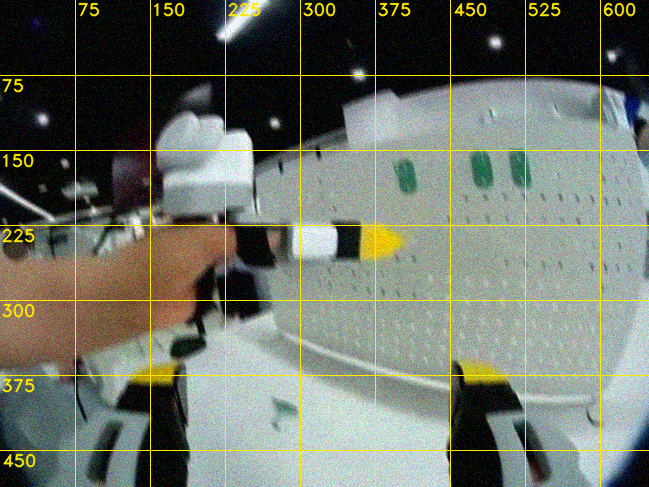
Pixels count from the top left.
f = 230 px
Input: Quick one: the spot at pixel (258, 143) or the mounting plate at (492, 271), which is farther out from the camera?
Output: spot at pixel (258, 143)
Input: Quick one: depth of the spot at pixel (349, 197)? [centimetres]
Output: 35.9
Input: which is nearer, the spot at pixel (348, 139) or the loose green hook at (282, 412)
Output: loose green hook at (282, 412)
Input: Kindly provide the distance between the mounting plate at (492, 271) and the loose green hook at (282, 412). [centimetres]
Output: 34.6
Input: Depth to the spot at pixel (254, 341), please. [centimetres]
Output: 51.2
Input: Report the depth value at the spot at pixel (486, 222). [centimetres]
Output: 23.2
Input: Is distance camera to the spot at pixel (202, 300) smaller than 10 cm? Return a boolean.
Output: False
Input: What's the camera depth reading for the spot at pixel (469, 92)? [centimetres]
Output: 189.4
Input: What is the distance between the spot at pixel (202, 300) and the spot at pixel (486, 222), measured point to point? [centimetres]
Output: 30.4
